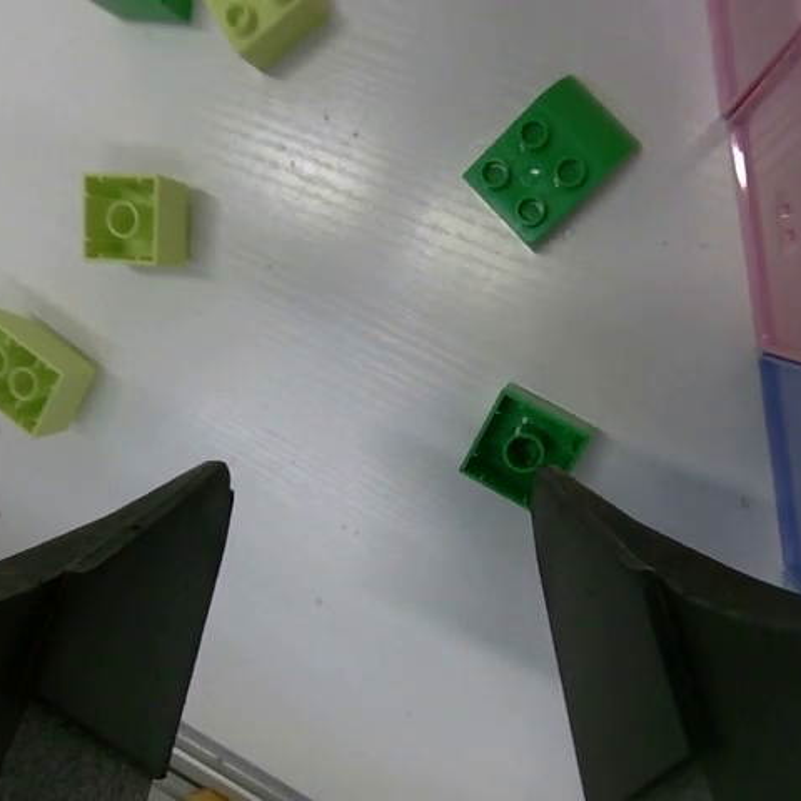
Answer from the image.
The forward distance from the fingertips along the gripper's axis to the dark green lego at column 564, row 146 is 104mm.
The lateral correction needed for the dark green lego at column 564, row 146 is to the right.
